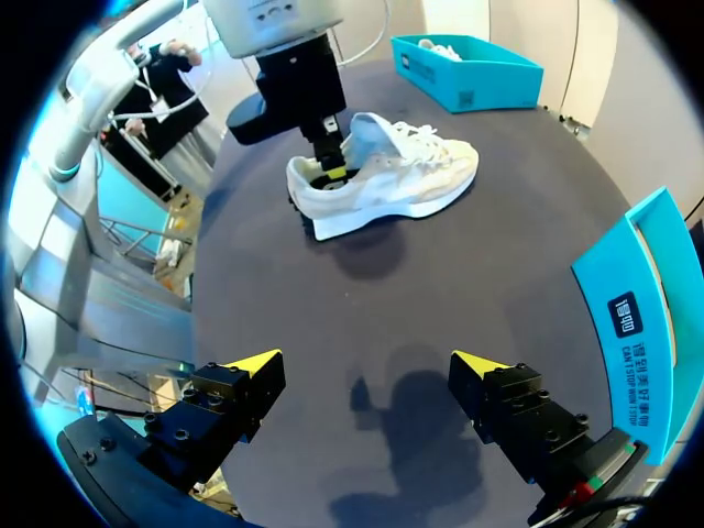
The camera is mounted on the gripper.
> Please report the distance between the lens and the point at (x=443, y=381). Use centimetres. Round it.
24 centimetres
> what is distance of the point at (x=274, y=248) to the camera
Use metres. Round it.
0.36 metres
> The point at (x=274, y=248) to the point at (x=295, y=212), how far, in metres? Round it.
0.07 metres
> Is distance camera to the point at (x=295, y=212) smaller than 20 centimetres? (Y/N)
N
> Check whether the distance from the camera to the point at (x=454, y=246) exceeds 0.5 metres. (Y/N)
N
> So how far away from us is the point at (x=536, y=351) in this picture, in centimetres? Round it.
23 centimetres
